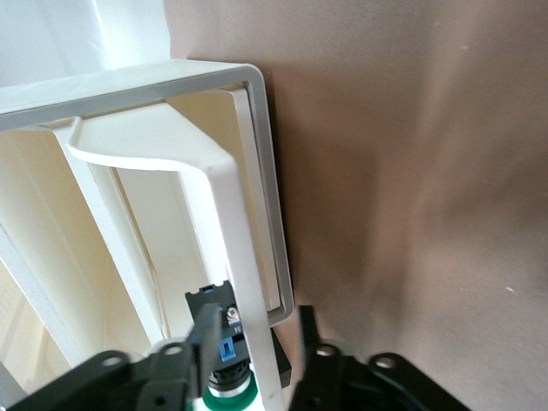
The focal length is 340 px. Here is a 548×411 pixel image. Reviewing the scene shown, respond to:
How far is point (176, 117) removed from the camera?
0.682ft

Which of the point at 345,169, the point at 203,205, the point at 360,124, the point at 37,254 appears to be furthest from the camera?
the point at 37,254

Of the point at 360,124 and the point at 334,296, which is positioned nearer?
the point at 360,124

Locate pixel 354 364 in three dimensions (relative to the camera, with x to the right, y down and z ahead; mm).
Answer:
(28, 56, 117)

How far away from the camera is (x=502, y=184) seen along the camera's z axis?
12.1 centimetres

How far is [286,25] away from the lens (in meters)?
0.235

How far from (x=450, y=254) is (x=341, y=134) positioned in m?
0.095

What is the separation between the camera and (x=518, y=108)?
0.110m

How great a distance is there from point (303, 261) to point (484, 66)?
0.236 meters

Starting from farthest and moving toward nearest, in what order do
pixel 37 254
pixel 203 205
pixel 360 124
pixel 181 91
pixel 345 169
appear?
pixel 37 254 → pixel 181 91 → pixel 345 169 → pixel 360 124 → pixel 203 205

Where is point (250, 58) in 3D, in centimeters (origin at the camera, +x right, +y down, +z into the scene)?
(-2.2, -13.5, 31.2)

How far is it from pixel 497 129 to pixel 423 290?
0.093m

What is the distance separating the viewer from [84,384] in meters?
0.098

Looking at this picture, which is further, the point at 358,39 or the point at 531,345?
the point at 358,39

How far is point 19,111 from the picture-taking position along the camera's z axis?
0.218 meters

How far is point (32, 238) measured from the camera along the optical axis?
11.06 inches

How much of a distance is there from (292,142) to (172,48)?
0.504 metres

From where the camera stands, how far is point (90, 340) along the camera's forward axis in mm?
332

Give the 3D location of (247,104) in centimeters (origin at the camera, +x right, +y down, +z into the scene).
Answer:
(-2.2, -8.4, 28.3)

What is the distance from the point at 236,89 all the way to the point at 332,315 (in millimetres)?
211

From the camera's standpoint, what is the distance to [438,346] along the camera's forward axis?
0.177 m
